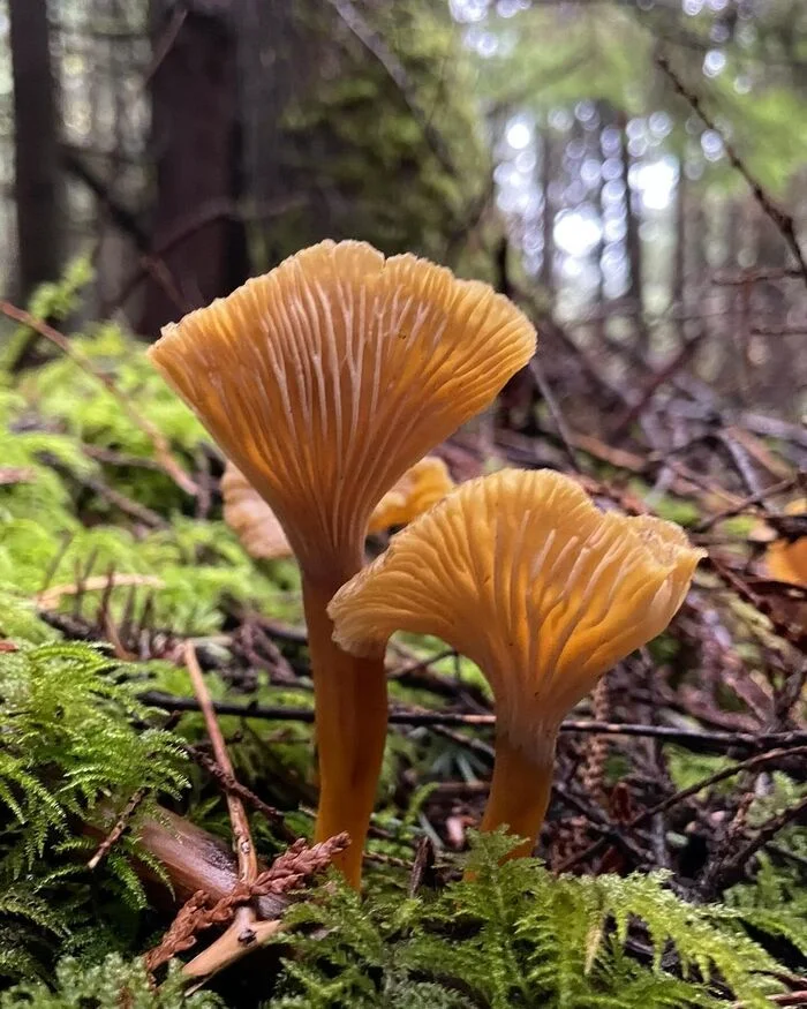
**From the image, estimate how long the thin twig at <117, 829> really is.**
Probably 0.4 inches.

**Depth to the mushroom stem at <345, 733>, please.**
Its depth is about 6.7 inches.

**Quick check: the mushroom stem at <345, 733> wider than 0.76 inches?**
no

**If you stretched a string from the thin twig at <117, 829> straight to the mushroom stem at <345, 733>, how long would it be?**
Roughly 1.3 inches in a straight line.

